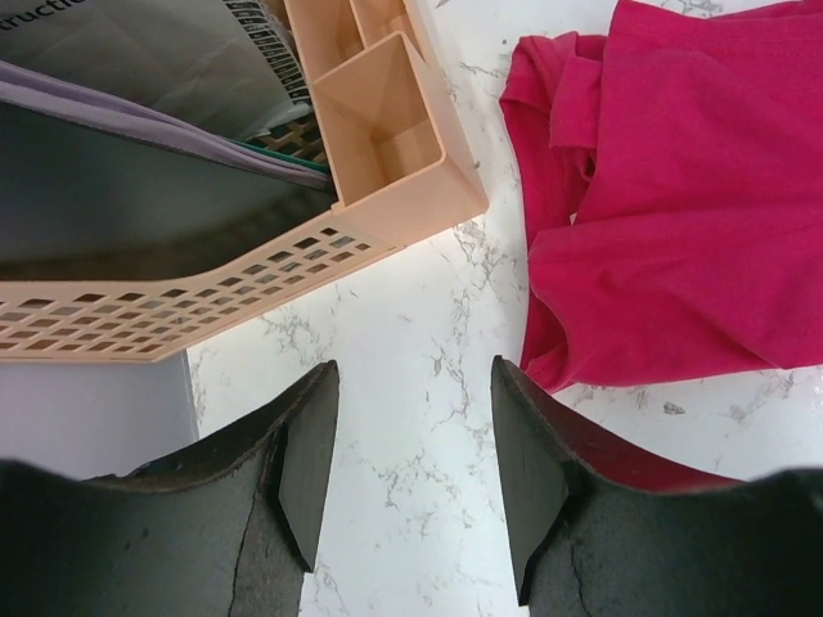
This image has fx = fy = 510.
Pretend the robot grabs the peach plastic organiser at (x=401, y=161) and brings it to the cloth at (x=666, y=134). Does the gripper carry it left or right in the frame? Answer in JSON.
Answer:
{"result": "right"}
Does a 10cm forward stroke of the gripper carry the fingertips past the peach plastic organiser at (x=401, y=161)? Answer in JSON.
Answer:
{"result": false}
